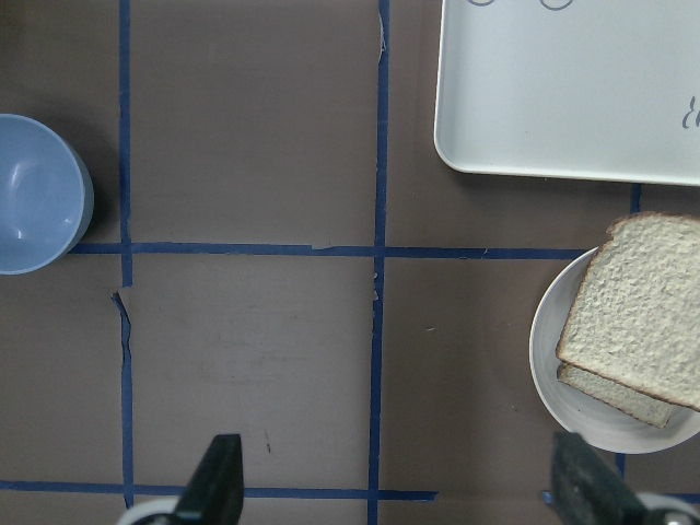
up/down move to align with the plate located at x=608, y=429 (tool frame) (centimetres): 13.3 down
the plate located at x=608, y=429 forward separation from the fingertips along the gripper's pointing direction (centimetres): 30.7
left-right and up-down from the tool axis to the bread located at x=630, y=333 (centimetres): 22.5 to the right, then 3.3 down
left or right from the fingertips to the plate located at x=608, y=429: right
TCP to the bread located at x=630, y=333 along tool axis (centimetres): 27.8
